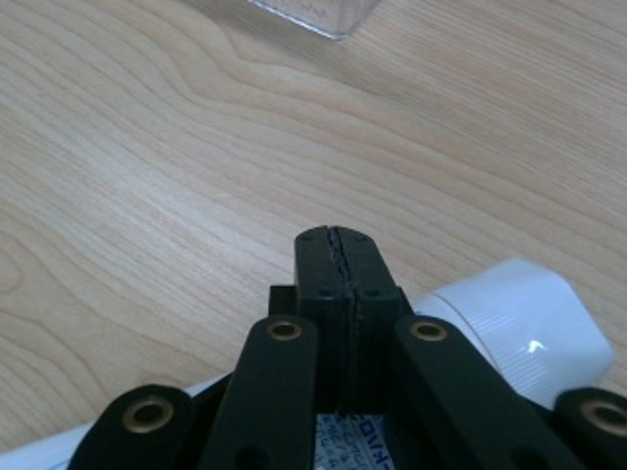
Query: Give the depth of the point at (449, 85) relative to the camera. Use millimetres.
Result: 171 millimeters from the camera.
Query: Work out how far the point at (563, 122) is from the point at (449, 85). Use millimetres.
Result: approx 45 millimeters
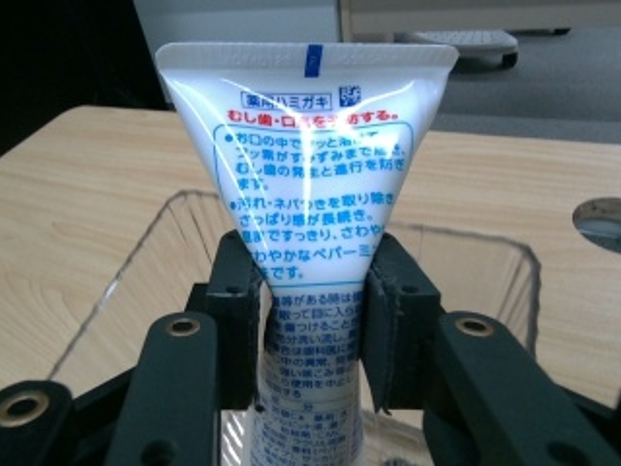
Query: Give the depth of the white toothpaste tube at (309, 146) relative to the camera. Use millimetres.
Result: 85 millimeters from the camera.
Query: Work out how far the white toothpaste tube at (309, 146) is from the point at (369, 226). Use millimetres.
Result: approx 20 millimeters
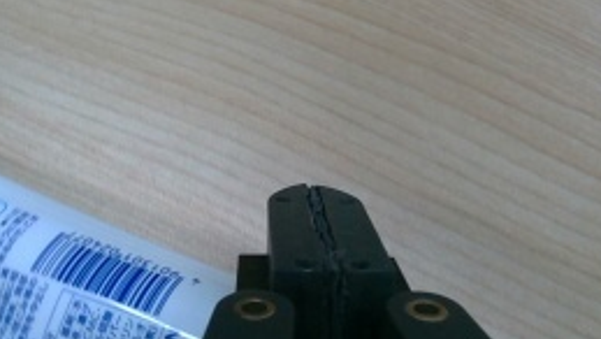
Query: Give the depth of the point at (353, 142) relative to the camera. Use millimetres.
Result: 152 millimeters from the camera.
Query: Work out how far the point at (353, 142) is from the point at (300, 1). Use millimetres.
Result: approx 54 millimeters
